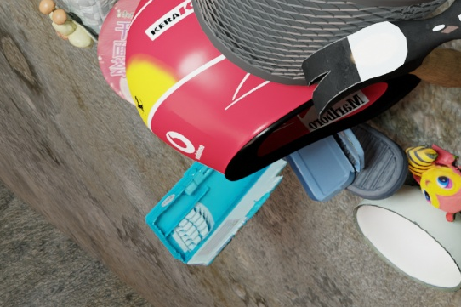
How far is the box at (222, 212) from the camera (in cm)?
113.1
